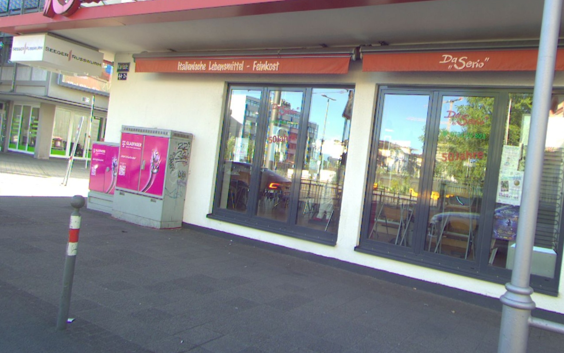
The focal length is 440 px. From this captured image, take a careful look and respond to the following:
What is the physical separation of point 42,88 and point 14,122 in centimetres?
352

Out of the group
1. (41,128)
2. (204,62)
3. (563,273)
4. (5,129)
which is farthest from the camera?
(5,129)

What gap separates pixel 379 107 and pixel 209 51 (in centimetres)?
364

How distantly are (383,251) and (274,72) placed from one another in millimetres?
3148

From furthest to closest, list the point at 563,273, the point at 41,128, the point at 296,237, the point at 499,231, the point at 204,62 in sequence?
1. the point at 41,128
2. the point at 204,62
3. the point at 296,237
4. the point at 499,231
5. the point at 563,273

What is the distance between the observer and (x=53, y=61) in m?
9.19

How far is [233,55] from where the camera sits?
7.41 metres

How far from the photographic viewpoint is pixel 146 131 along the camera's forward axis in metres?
8.43

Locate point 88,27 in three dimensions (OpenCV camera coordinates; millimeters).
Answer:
(-3345, -2501, 8089)

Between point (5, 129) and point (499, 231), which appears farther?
point (5, 129)

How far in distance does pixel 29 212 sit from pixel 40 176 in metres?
10.1

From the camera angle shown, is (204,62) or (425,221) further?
(204,62)

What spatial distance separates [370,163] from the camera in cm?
640

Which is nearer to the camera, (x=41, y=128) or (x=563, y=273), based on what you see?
(x=563, y=273)

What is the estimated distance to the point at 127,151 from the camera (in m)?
8.72

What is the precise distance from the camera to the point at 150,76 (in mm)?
9306

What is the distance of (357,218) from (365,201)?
27cm

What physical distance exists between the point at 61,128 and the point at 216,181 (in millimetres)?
26279

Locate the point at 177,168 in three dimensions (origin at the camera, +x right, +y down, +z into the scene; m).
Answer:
(-1.88, -0.15, 8.28)

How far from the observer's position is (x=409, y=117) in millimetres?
15891

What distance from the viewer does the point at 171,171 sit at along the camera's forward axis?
320 inches

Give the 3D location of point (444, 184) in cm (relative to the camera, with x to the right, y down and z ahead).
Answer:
(239, 12, 624)

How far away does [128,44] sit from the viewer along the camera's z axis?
8896mm
